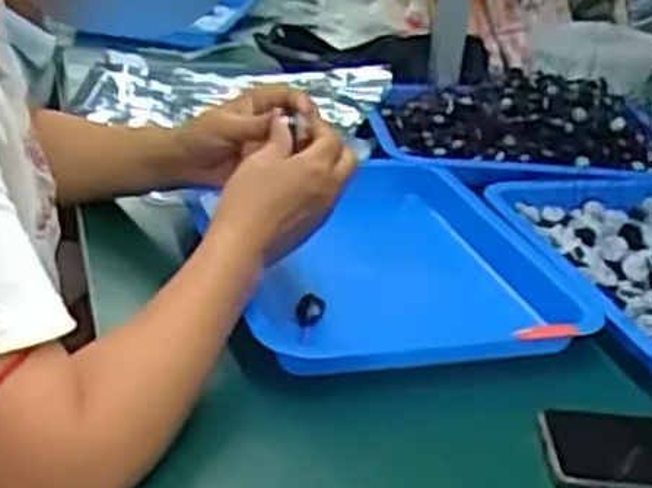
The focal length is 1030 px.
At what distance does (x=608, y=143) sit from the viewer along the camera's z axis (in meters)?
1.045

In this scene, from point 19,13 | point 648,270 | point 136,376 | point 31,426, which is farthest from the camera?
point 19,13

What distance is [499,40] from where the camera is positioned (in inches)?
51.51

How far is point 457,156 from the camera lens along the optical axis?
1.050 m

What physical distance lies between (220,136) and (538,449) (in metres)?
0.321

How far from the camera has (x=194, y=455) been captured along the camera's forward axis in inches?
23.56

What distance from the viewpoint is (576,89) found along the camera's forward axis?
1.072 m

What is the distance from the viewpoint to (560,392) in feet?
2.280

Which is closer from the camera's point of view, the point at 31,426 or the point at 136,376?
the point at 31,426

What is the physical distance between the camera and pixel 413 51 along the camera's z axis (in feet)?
4.200

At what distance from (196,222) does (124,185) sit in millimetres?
66

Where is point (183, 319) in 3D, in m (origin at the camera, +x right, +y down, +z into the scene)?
(-0.089, 0.047, 0.637)

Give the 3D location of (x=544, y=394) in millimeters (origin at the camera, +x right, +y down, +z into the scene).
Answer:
(148, 102, 694)

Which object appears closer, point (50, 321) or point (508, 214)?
point (50, 321)

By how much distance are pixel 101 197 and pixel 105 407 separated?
1.260ft

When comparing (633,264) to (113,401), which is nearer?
(113,401)

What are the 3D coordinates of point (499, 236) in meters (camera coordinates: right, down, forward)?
(0.147, -0.005, 0.878)

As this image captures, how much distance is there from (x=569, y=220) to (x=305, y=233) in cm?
31.9

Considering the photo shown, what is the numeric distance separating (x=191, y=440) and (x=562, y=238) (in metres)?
0.427

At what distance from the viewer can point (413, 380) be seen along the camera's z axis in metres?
0.706

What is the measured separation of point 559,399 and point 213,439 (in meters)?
0.238

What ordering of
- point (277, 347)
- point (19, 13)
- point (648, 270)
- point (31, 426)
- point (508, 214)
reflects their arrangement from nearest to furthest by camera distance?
point (31, 426), point (277, 347), point (648, 270), point (508, 214), point (19, 13)

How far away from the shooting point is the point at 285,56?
3.995ft
